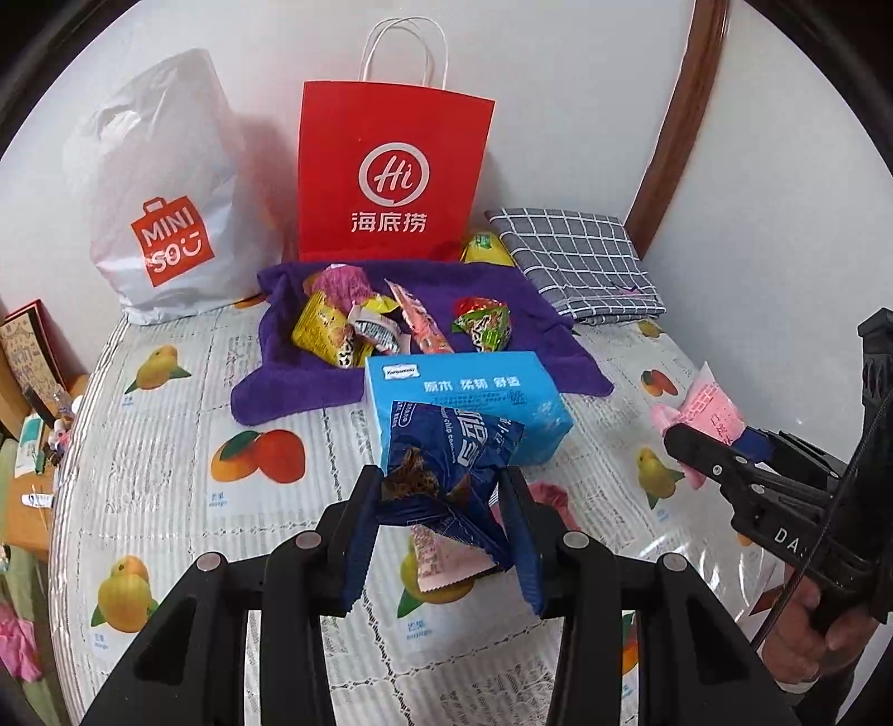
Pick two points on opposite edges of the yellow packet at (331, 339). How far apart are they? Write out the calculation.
Actual span ≈ 4.5 cm
Edges: (322, 358), (344, 315)
Span in the image = √((344 - 322)² + (358 - 315)²) = 48 px
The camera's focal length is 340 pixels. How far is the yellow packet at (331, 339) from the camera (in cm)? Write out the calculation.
Distance from the camera = focal length · actual span / span in the image = 340 · 4.5 / 48 = 31.9 cm
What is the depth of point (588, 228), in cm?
55.8
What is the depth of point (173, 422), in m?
0.243
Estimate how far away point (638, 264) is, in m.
0.597
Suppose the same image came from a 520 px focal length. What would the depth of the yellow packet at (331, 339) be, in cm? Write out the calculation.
Distance from the camera = focal length · actual span / span in the image = 520 · 4.5 / 48 = 48.8 cm
